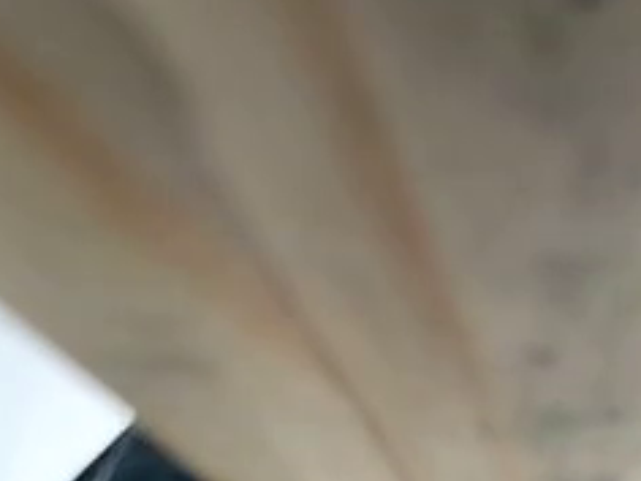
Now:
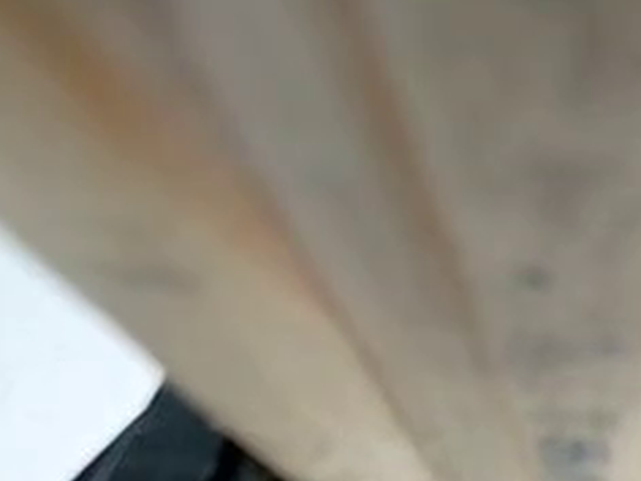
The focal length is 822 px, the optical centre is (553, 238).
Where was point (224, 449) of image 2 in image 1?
on the gripper
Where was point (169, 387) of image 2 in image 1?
on the gripper
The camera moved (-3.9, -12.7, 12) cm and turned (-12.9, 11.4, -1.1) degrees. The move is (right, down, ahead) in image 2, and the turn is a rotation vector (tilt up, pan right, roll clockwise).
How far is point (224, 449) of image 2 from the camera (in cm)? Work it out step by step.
Match in image 1: it moves with the camera, so can't triangulate
Depth by eye ≈ 6.4 cm
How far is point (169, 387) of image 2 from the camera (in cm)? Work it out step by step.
Match in image 1: it moves with the camera, so can't triangulate
Depth by eye ≈ 6.9 cm
